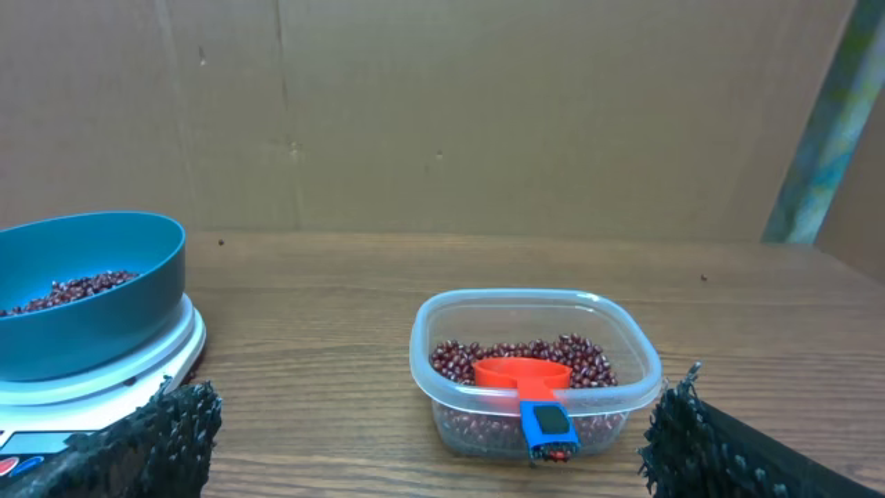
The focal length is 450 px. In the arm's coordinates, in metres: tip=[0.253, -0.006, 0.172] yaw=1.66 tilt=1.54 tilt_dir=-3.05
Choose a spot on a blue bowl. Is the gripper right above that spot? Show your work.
Blue bowl: at (62, 339)
Where the gripper would land: below the picture
Offset right in the picture ≈ -0.233 m
Offset up in the picture ≈ 0.152 m
Picture right, in the arm's axes = (cos(yaw), sin(yaw)) = (cos(1.66), sin(1.66)) = (-0.089, 0.996)
Picture up, in the arm's axes = (-sin(yaw), cos(yaw)) = (-0.996, -0.089)
Move = offset right × picture right + offset up × picture up = -0.233 × (-0.089, 0.996) + 0.152 × (-0.996, -0.089) = (-0.131, -0.246) m
New position = tip + move = (0.253, -0.006) + (-0.131, -0.246) = (0.122, -0.252) m
Distance to move = √((-0.131)² + (-0.246)²) = 0.279 m
Lined up (within 0.02 m)? 0.279 ≥ 0.02, so no
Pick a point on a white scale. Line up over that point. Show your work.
White scale: at (57, 408)
Where the gripper would land: below the picture
Offset right in the picture ≈ -0.248 m
Offset up in the picture ≈ 0.145 m
Picture right, in the arm's axes = (cos(yaw), sin(yaw)) = (cos(1.66), sin(1.66)) = (-0.089, 0.996)
Picture up, in the arm's axes = (-sin(yaw), cos(yaw)) = (-0.996, -0.089)
Move = offset right × picture right + offset up × picture up = -0.248 × (-0.089, 0.996) + 0.145 × (-0.996, -0.089) = (-0.122, -0.260) m
New position = tip + move = (0.253, -0.006) + (-0.122, -0.260) = (0.131, -0.266) m
Distance to move = √((-0.122)² + (-0.260)²) = 0.287 m
Lined up before the move (within 0.02 m)? 0.287 ≥ 0.02, so no
